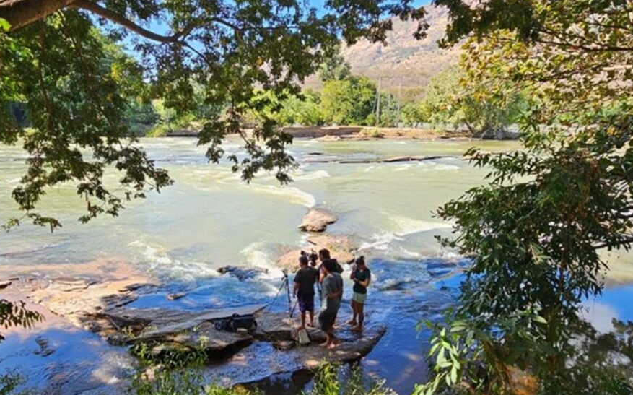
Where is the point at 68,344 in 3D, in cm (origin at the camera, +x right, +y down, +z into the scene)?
(-422, 250, 798)

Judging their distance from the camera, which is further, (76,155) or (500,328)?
(76,155)

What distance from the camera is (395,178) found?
27.3 meters

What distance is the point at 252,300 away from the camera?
1016cm

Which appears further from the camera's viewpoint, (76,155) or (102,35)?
(102,35)

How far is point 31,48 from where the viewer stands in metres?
7.75

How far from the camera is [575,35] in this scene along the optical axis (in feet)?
19.1

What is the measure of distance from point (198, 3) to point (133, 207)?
13.8 meters

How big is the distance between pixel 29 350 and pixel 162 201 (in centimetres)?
1409

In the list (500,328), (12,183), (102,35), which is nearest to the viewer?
(500,328)

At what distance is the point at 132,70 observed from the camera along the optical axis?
8.97 meters

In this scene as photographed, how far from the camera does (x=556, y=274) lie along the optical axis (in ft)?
11.6

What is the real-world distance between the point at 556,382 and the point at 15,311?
18.7 ft

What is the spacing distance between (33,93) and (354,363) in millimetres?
7240

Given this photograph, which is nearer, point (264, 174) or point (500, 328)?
point (500, 328)

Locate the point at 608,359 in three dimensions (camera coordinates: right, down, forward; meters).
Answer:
(4.42, 2.46, 6.66)

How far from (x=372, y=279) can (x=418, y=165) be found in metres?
23.0

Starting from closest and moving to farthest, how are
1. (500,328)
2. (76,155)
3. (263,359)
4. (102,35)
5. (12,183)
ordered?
(500,328), (263,359), (76,155), (102,35), (12,183)

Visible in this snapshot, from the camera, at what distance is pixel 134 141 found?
9.48 metres

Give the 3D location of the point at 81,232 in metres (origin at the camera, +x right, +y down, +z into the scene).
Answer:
(-7.99, 1.22, 16.04)

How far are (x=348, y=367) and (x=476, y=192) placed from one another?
3.83 metres

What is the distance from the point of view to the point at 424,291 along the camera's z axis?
10.3 m

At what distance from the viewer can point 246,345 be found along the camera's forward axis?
7583 millimetres
